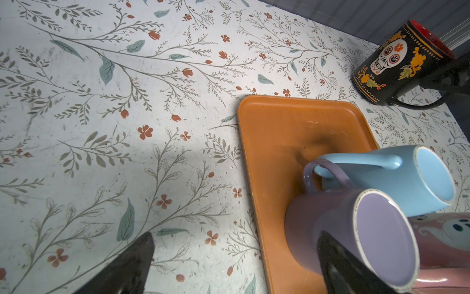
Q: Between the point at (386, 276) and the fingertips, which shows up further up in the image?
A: the fingertips
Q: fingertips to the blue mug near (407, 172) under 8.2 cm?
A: nope
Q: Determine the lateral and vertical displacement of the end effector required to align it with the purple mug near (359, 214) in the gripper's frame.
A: right by 10.7 cm, down by 2.4 cm
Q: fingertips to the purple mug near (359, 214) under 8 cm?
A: nope
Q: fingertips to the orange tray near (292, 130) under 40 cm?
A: yep
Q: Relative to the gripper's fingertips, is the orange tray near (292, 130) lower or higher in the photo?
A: higher
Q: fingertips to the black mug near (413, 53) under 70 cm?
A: yep
